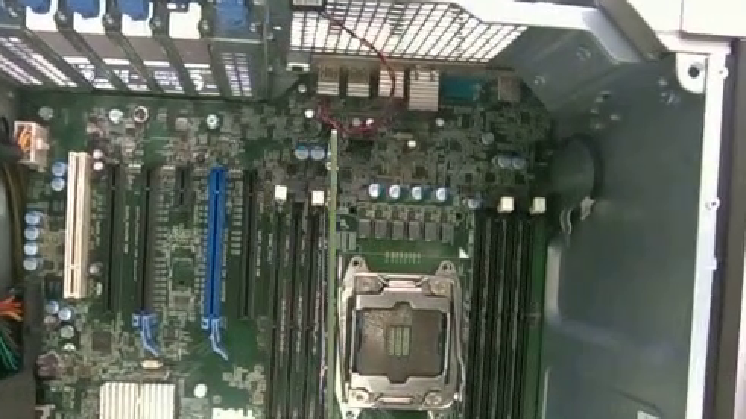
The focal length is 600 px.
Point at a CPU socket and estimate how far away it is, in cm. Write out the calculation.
Location: (400, 342)
Edges: (400, 275), (400, 409)
Apparent size = 409 - 275 = 134 px
Actual size ≈ 8.3 cm
Distance from the camera = focal length × actual size / apparent size = 600 × 8.3 / 134 = 37.2 cm
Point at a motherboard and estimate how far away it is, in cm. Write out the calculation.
Location: (265, 274)
Edges: (44, 321), (542, 298)
Apparent size = √((542 - 44)² + (321 - 298)²) = 499 px
Actual size ≈ 30.5 cm
Distance from the camera = focal length × actual size / apparent size = 600 × 30.5 / 499 = 36.7 cm
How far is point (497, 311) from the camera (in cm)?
37.4
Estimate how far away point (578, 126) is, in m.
0.337
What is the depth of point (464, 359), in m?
0.374
